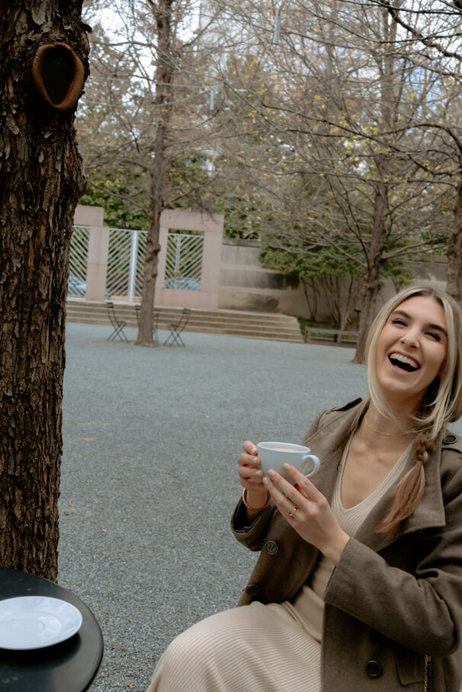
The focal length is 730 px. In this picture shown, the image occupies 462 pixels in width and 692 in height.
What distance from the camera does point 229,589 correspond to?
12.9 feet

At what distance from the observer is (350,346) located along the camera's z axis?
74.7 ft

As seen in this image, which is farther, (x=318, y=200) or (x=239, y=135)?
(x=318, y=200)

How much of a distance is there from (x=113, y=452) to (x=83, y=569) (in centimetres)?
266

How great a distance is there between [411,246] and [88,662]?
16.8 m

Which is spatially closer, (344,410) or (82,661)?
(82,661)

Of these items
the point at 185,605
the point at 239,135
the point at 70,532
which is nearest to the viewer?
the point at 185,605

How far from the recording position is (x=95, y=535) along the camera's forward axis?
4550 millimetres

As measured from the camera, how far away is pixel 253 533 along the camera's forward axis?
75.5 inches

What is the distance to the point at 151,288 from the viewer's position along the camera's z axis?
15969mm

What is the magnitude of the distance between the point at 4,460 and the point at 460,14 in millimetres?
3909

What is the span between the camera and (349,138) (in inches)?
431

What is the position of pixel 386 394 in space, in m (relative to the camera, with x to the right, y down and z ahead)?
(0.41, 0.13, 1.91)

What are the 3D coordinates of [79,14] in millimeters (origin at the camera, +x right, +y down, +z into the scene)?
(-432, -948, 2109)

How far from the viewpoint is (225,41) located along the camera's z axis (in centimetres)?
1363

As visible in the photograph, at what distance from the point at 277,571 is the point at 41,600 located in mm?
618

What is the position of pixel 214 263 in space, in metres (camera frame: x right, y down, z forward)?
(-0.53, -2.61, 23.22)

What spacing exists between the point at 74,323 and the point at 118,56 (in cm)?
824

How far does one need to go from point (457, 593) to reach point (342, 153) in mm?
12713

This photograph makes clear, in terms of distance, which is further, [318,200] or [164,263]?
[164,263]

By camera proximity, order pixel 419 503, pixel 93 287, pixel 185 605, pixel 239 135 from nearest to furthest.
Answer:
pixel 419 503
pixel 185 605
pixel 239 135
pixel 93 287

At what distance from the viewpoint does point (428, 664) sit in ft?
5.38

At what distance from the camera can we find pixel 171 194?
18.2 metres
